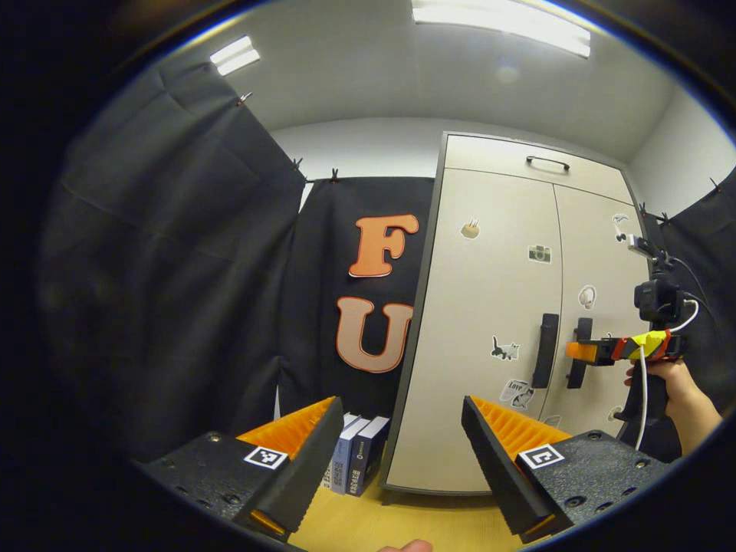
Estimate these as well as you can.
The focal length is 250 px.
Report the depth difference of the surface at (345, 231) with respect to the surface at (401, 405).
approximately 689 mm

Which is further off, the surface at (248, 146) or the surface at (468, 146)?
the surface at (248, 146)

Which is the far one, the surface at (482, 107) or the surface at (419, 458)?
the surface at (482, 107)

What depth does the camera see the surface at (520, 376) at?
approximately 331 mm

Can you estimate how far the surface at (345, 231) is from the surface at (482, 107)?
approximately 1973 mm

How distant is the surface at (520, 376) from the surface at (401, 405)?
approximately 219 mm

